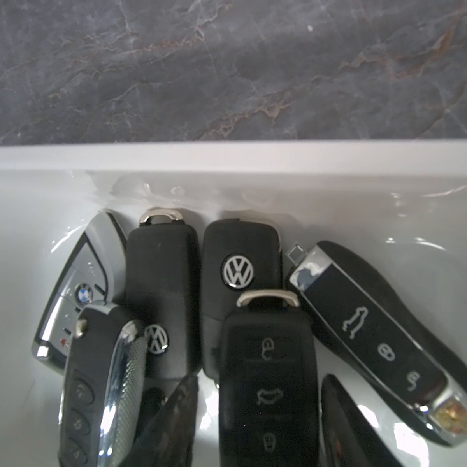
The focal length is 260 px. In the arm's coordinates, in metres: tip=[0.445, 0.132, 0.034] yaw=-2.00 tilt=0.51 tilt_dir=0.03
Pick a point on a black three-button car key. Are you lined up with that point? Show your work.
Black three-button car key: at (267, 364)
Where the gripper would land: (261, 381)
Offset right in the image ≈ 0.005 m
Offset up in the image ≈ 0.011 m
Image right, in the arm's axes = (cos(yaw), sin(yaw)) = (cos(-2.00), sin(-2.00)) = (-0.416, -0.909)
Image up, in the arm's axes = (-sin(yaw), cos(yaw)) = (0.909, -0.416)
Move = offset right × image right + offset up × image up = 0.005 × (-0.416, -0.909) + 0.011 × (0.909, -0.416) = (0.008, -0.009) m
Goal = tip + move = (0.445, 0.132) + (0.008, -0.009) = (0.453, 0.123) m
Length of the move = √(0.008² + (-0.009)²) = 0.012 m
Lined up (within 0.02 m)? 0.012 < 0.02, so yes
